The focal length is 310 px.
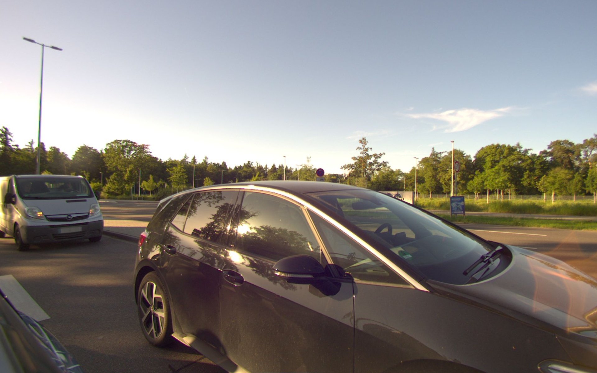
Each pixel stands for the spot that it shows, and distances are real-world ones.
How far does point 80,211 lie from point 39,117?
20.5 metres

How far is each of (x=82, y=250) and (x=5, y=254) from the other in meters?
1.64

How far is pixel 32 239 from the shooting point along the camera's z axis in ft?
25.0

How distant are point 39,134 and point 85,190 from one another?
62.7 ft

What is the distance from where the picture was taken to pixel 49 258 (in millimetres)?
6902

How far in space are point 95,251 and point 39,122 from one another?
2176 centimetres

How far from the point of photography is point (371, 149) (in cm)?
2933

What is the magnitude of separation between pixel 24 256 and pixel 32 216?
1.01 meters

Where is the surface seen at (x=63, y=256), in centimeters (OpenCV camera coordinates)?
(-524, 157, 707)

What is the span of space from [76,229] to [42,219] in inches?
30.8

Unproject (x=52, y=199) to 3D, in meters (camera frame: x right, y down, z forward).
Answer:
(-6.56, 0.36, 8.41)

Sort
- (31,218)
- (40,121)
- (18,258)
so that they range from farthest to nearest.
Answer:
(40,121), (31,218), (18,258)

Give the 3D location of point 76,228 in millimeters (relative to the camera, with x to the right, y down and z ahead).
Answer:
(-5727, 1108, 8185)

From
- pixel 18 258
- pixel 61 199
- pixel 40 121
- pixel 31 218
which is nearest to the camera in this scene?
pixel 18 258

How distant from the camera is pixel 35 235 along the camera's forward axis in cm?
761

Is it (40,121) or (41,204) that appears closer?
(41,204)

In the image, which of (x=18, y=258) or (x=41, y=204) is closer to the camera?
(x=18, y=258)

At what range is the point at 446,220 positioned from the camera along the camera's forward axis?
2630mm

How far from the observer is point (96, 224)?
340 inches

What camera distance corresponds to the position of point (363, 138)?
28.9m

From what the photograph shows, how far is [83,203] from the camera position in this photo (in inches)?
341

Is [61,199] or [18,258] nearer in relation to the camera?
[18,258]

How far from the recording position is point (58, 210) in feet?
26.4
